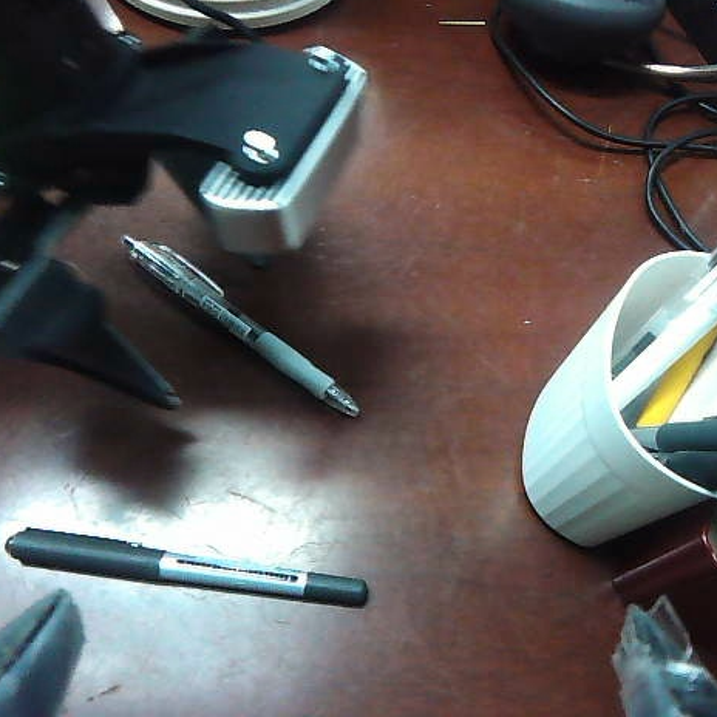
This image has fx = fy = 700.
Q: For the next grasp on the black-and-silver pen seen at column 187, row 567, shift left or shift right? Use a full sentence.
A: The side of the gripper that the black-and-silver pen seen at column 187, row 567 is on is the left.
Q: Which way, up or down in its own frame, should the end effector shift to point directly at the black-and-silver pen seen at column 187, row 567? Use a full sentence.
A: For pointing at the black-and-silver pen seen at column 187, row 567, the required vertical shift in the gripper's frame is down.
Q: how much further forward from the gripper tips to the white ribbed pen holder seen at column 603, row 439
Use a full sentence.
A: The forward distance from the fingertips along the gripper's axis to the white ribbed pen holder seen at column 603, row 439 is 4.8 in.
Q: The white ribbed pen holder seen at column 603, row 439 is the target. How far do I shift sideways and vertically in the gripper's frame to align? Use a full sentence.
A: The sideways and vertical offset from the gripper's axis to the white ribbed pen holder seen at column 603, row 439 is 2.8 in right and 2.6 in down.
